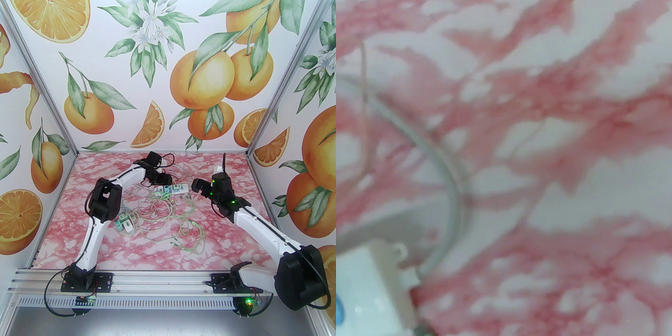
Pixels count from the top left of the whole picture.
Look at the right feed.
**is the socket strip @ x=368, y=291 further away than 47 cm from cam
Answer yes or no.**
No.

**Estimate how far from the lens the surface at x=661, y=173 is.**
26.3 cm.

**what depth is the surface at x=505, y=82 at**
31.4 cm.

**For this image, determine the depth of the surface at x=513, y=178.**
28.2 cm.

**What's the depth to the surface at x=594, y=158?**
27.7 cm.

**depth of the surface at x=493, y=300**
25.2 cm.

